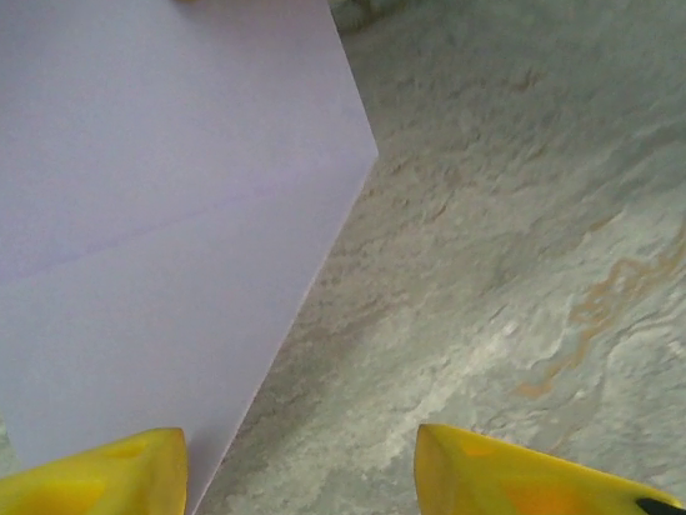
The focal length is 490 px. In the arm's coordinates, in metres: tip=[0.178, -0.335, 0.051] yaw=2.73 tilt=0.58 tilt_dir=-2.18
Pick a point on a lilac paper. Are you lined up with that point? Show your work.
Lilac paper: at (101, 111)
Spot straight below the gripper: (281, 420)
Offset right in the picture ≈ -0.047 m
Offset up in the picture ≈ 0.078 m
Picture right, in the arm's axes = (cos(yaw), sin(yaw)) = (cos(2.73), sin(2.73)) = (-0.916, 0.400)
Picture up, in the arm's axes = (-sin(yaw), cos(yaw)) = (-0.400, -0.916)
Move = offset right × picture right + offset up × picture up = -0.047 × (-0.916, 0.400) + 0.078 × (-0.400, -0.916) = (0.012, -0.090) m
New position = tip + move = (0.178, -0.335) + (0.012, -0.090) = (0.190, -0.425) m
Length of the move = √(0.012² + (-0.090)²) = 0.091 m
Lined up (within 0.02 m)? 0.091 ≥ 0.02, so no
